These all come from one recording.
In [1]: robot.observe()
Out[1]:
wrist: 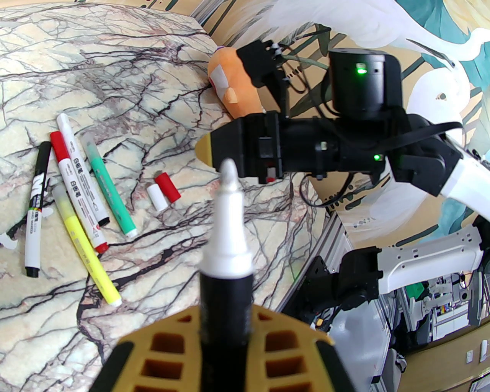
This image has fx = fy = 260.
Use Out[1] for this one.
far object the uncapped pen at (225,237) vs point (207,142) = Point (207,142).
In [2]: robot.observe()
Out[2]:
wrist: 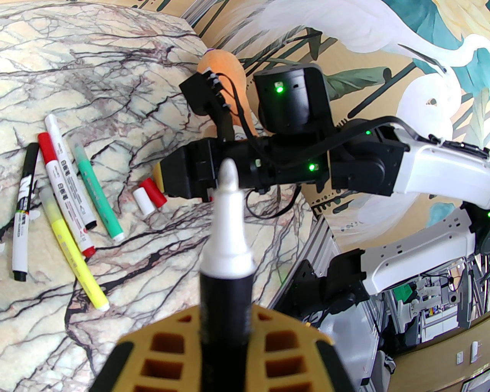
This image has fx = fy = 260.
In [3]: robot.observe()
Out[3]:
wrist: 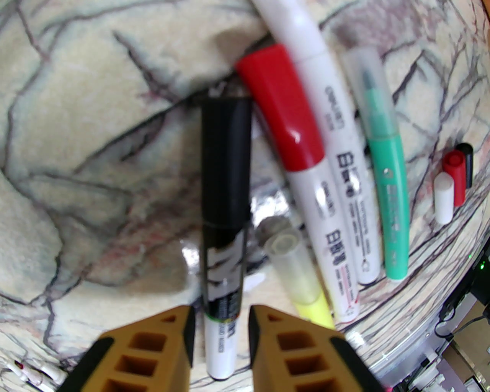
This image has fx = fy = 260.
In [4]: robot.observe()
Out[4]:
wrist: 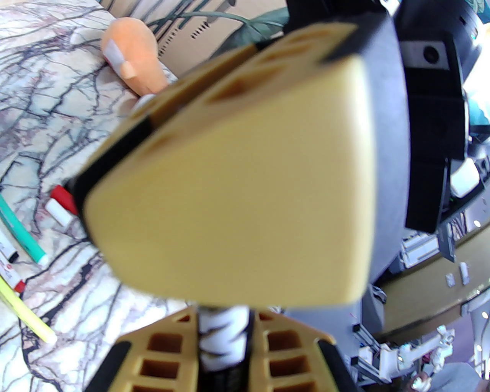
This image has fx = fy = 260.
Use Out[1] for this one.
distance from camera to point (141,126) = 34 centimeters.
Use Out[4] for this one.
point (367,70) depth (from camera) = 3 centimeters.
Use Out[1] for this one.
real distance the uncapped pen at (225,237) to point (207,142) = 21 centimeters.
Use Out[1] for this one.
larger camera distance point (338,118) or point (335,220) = Point (335,220).
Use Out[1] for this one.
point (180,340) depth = 7 centimeters.
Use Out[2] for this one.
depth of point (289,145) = 25 centimeters.
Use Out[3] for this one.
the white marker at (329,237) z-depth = 9 centimeters.
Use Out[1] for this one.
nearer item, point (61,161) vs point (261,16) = Point (61,161).
